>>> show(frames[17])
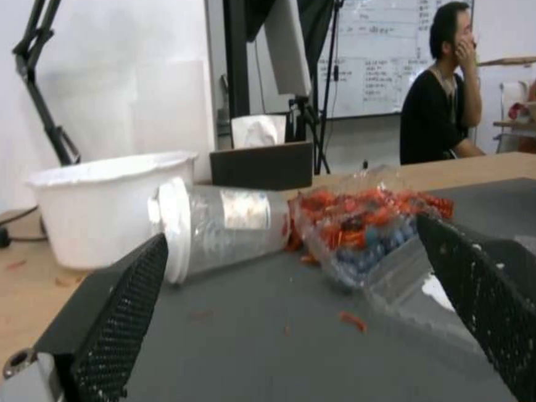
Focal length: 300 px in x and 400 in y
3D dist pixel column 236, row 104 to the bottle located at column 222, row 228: 60.8 centimeters
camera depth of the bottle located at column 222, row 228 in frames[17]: 31.2 centimeters
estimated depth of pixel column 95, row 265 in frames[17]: 35.7 centimeters
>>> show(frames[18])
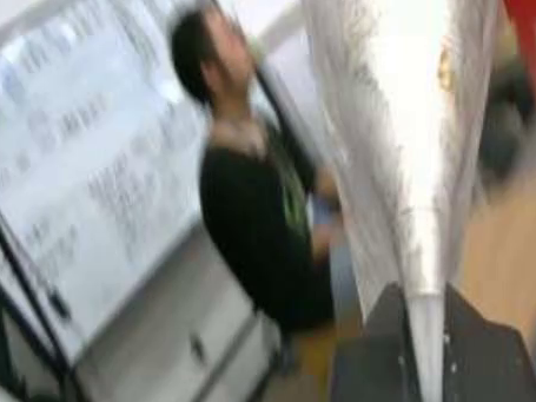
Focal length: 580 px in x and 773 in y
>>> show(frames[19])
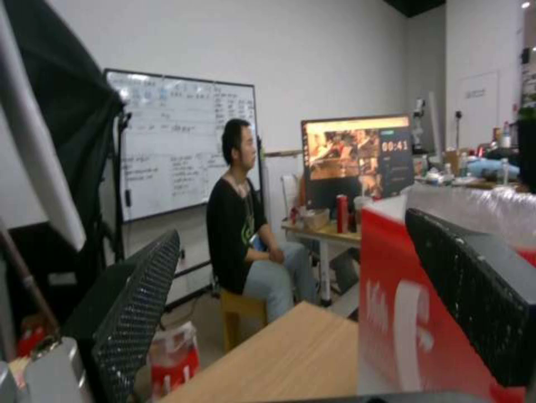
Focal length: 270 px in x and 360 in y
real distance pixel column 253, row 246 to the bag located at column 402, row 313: 163.6 centimeters
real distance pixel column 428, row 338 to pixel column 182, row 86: 247.4 centimeters
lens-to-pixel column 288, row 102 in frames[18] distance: 326.8 centimeters
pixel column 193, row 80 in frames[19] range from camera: 246.5 centimeters
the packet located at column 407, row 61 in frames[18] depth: 12.6 centimeters
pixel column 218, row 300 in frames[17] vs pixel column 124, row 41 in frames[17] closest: Pixel column 218, row 300 in frames[17]
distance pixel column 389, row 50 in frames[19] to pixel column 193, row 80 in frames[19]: 449.6 centimeters
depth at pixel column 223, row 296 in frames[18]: 294.4 centimeters
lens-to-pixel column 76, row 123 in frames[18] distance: 249.3 centimeters
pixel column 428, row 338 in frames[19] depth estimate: 26.7 centimeters
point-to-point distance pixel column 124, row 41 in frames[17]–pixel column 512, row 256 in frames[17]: 75.5 centimeters
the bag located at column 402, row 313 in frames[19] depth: 29.4 centimeters
